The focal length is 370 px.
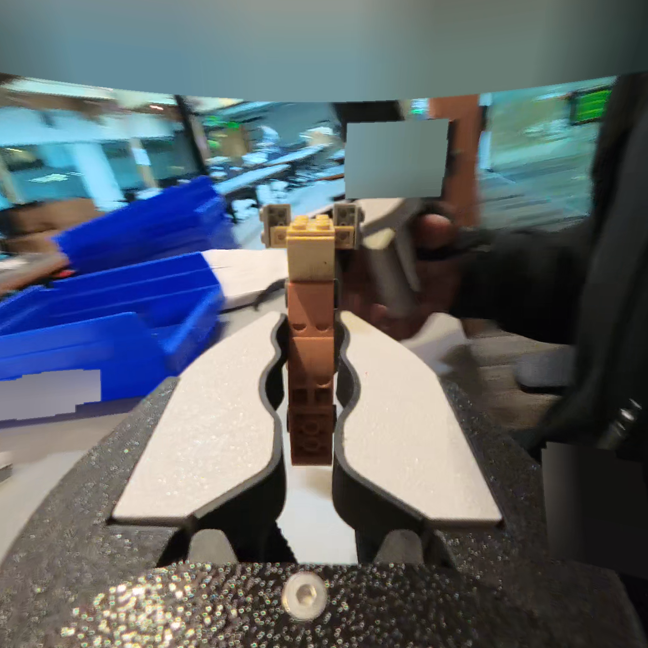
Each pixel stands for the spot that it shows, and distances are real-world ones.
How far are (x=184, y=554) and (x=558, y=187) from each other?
486.5cm

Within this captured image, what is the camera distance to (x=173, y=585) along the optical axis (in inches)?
1.84

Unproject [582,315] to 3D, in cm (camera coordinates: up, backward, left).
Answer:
(0.5, -24.4, -16.5)

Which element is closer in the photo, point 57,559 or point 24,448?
point 57,559

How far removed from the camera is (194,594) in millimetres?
46

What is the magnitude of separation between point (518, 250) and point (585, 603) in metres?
0.30

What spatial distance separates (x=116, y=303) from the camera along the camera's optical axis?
1.833 ft

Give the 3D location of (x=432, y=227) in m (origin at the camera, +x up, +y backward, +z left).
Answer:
(0.058, -0.233, -0.066)

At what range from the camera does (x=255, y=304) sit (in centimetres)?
58.9

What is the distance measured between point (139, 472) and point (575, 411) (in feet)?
0.86

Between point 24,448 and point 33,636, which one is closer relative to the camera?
point 33,636

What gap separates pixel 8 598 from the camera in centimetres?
4.8

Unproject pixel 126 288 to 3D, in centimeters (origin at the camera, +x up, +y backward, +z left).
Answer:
(5.2, -54.8, 30.2)

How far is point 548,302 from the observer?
0.32 metres

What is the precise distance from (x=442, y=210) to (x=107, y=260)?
696mm

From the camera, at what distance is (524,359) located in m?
0.48

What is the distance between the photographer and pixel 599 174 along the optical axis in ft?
0.88

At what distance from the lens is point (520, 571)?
0.05 metres

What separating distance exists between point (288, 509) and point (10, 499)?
0.803 ft

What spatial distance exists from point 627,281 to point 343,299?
15.7cm
